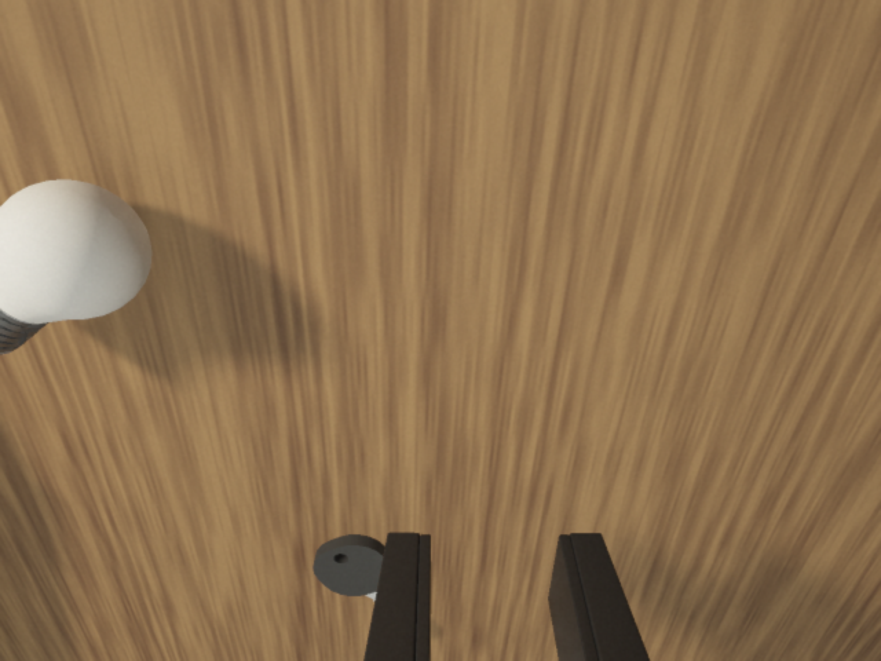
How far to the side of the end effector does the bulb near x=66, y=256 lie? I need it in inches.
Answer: 2.6 inches left
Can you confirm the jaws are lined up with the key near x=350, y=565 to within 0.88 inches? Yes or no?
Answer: no
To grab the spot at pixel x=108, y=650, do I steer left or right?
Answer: left
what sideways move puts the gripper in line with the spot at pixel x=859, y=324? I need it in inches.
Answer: 3.0 inches right
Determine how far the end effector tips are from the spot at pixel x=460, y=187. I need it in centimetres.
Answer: 6.9 centimetres
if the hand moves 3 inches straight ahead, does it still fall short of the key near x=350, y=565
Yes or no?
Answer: no
